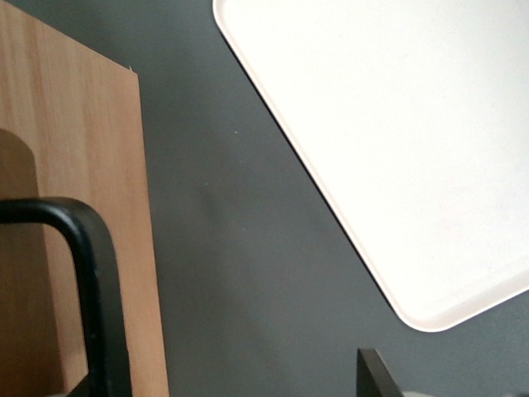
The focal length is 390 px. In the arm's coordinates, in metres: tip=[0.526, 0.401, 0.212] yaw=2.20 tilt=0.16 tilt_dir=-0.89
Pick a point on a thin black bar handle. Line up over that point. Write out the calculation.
Thin black bar handle: at (90, 282)
Spot straight below the gripper: (293, 245)
Error right in the picture ≈ -0.029 m
Error up in the picture ≈ 0.045 m (measured in the arm's xy plane; from this camera angle, the point appears below the landing spot)
Picture right, in the arm's axes = (cos(yaw), sin(yaw)) = (cos(2.20), sin(2.20)) = (-0.589, 0.808)
Picture up, in the arm's axes = (-sin(yaw), cos(yaw)) = (-0.808, -0.589)
Move = error right * picture right + error up * picture up = -0.029 * (-0.589, 0.808) + 0.045 * (-0.808, -0.589) = (-0.019, -0.050) m
Target = tip + move = (0.526, 0.401) + (-0.019, -0.050) = (0.507, 0.351) m
Distance to move = sqrt((-0.019)^2 + (-0.050)^2) = 0.053 m
Lined up before the move (within 0.02 m)? 0.053 >= 0.02, so no
